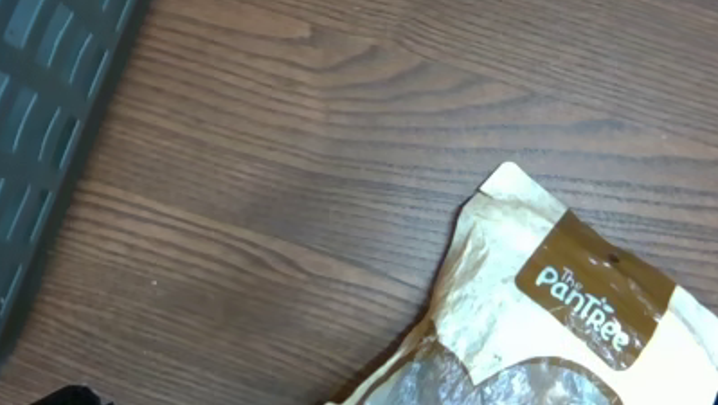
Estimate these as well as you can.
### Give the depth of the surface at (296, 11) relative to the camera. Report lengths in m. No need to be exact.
Maybe 0.34 meters.

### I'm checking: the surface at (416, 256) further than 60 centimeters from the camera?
No

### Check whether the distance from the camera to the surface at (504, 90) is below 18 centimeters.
No

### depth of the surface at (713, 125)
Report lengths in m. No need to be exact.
The depth is 0.33 meters.

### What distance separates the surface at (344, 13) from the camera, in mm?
Maybe 342 millimeters.

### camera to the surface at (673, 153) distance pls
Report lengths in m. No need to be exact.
About 0.33 meters.

